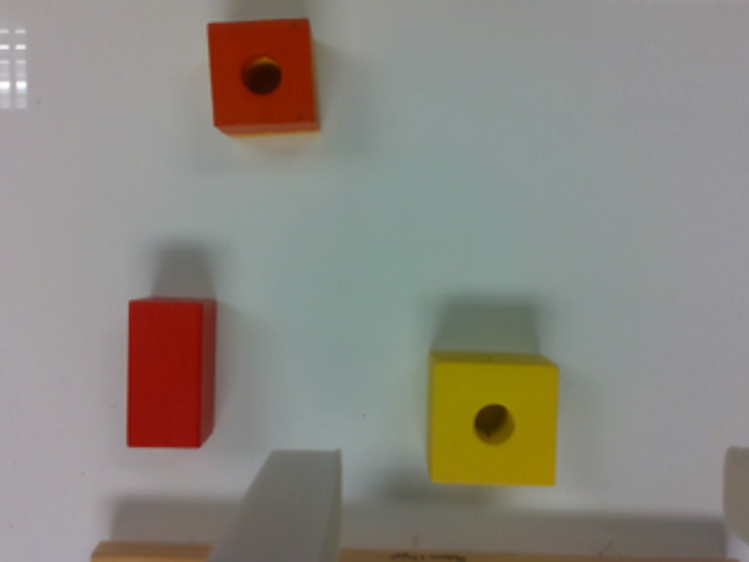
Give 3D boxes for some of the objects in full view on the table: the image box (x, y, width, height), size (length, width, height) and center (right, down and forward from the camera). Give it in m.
1. red rectangular block: [126, 297, 89, 150]; [0.057, 0.029, 0.030]; [-0.079, 0.035, 0.290] m
2. orange cube: [208, 19, 113, 117]; [0.042, 0.039, 0.026]; [-0.043, -0.079, 0.290] m
3. yellow cube: [428, 351, 131, 134]; [0.047, 0.047, 0.035]; [0.045, 0.052, 0.287] m

